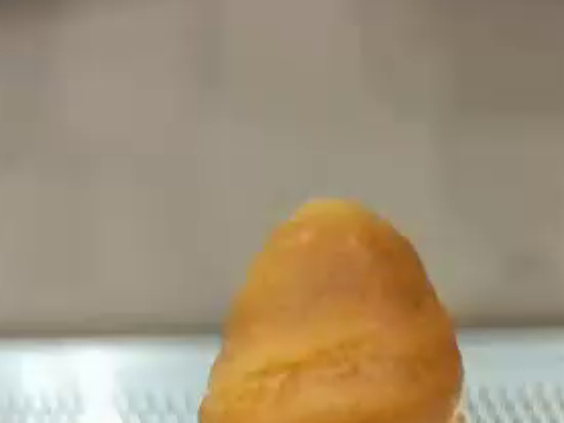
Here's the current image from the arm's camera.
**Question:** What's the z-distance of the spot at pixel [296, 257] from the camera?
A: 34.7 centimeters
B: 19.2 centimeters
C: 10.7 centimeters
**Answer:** C

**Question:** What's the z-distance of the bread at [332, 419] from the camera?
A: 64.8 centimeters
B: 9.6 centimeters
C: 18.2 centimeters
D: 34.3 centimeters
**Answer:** B

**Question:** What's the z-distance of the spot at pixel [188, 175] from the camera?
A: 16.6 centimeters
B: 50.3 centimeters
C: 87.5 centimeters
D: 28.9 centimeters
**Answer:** D

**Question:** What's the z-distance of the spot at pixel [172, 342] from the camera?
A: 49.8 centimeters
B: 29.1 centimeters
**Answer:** B

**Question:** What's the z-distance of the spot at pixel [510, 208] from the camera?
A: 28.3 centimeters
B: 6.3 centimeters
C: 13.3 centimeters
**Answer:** A

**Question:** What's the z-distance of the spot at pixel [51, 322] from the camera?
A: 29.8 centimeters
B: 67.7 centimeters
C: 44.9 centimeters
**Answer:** A

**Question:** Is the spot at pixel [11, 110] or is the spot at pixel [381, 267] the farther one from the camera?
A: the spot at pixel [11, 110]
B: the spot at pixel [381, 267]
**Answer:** A

